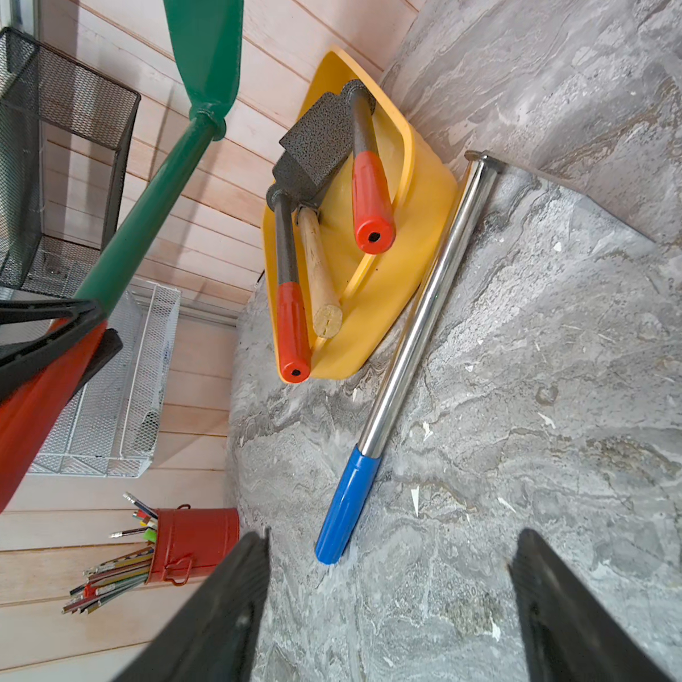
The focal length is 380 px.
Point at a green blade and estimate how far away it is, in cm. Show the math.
Location: (203, 22)
Endpoints: (175, 60), (240, 60)
Size in the image = 240 − 175 = 65 px
Actual size ≈ 5.5 cm
Distance from the camera = focal length × actual size / size in the image = 380 × 5.5 / 65 = 32.2 cm
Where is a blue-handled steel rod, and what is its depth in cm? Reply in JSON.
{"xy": [483, 169], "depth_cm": 28.0}
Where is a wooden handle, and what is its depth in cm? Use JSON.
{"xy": [320, 287], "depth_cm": 30.8}
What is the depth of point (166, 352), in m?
0.753
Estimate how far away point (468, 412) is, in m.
0.277
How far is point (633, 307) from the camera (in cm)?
20.0
